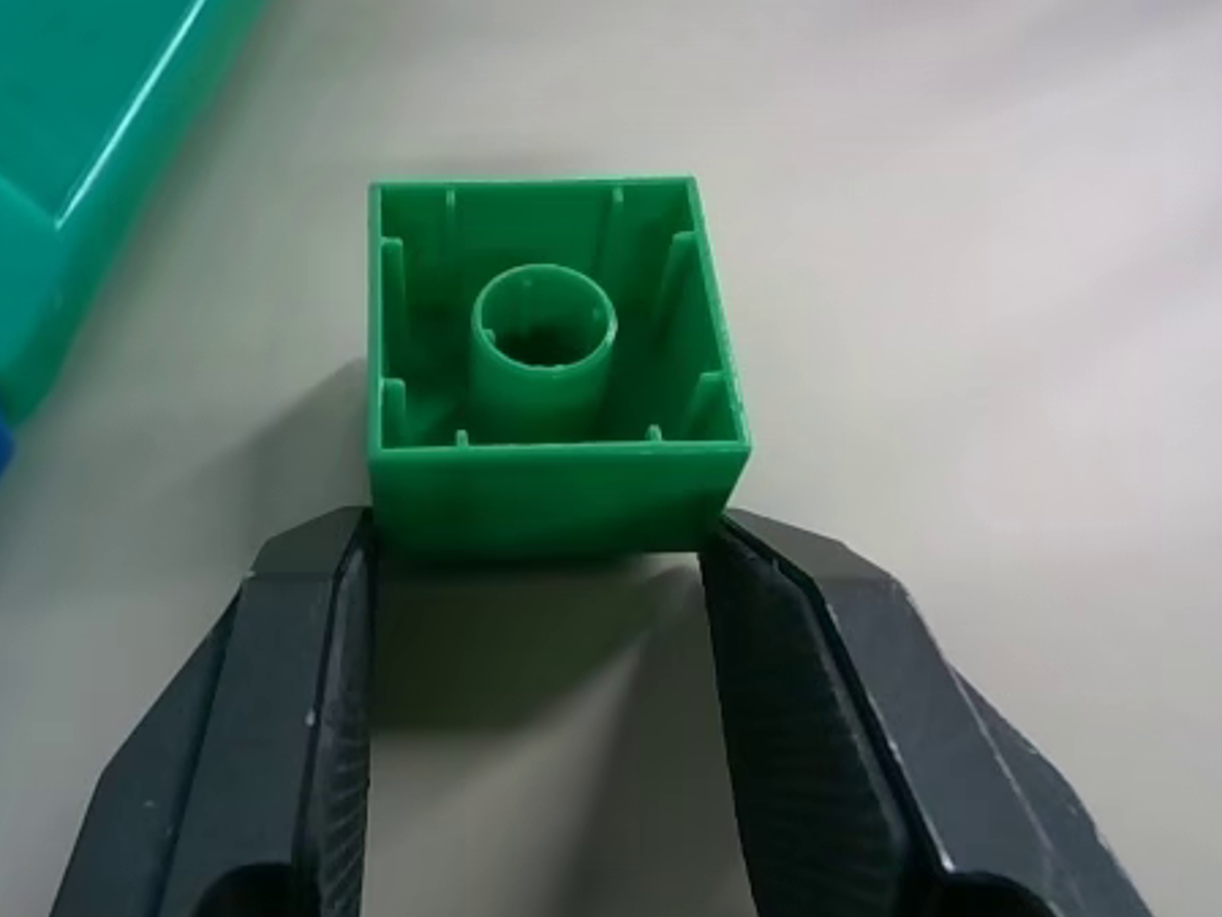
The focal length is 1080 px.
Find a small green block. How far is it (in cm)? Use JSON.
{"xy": [553, 371], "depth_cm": 9.2}
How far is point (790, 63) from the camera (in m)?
0.139
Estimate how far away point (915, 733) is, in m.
0.063
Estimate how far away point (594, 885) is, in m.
0.088
